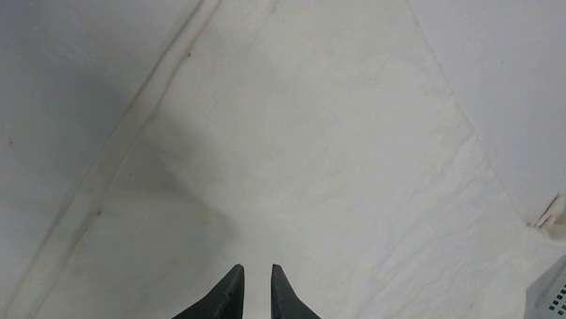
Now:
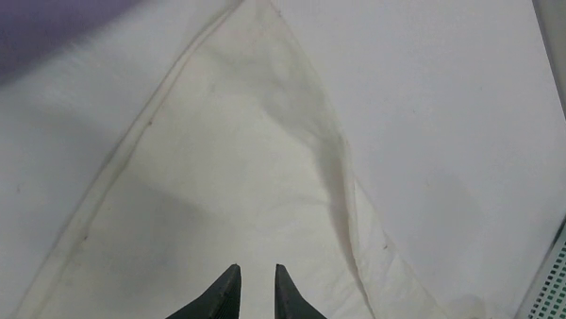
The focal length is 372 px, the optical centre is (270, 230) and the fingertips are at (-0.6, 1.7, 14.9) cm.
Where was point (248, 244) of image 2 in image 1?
[294, 219]
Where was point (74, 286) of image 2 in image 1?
[83, 272]
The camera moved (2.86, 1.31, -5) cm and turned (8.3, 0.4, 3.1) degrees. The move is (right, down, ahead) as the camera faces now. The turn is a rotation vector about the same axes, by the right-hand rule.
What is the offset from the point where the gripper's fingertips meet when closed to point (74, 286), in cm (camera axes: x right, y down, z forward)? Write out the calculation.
Match in image 1: (83, 272)
Lens distortion: small
Without the rotation = (83, 272) rotated by (-8.3, -0.4, -3.1) degrees = (78, 339)
Parallax in y = 339 - 286 = 53 px
Pixels from centre = 339 - 230 = 109 px
Depth = (focal length * move down - pixels from centre * move ahead) / parallax = (372 * 1.31 - 109 * (-5)) / 53 = (487.32 - (-545)) / 53 = 1032.32 / 53 = 19.5 cm
Right of the camera = (x - centre x) * depth / focal length = (74 - 270) * 19.5 / 372 = -10.3 cm
Down from the camera = (y - centre y) * depth / focal length = (286 - 230) * 19.5 / 372 = 2.9 cm
Offset = (right, down, depth) - fingertips = (-10.3, 2.9, 19.5) - (-0.6, 1.7, 14.9) = (-9.7, 1.2, 4.6) cm
Is that point where the fingertips would close? no
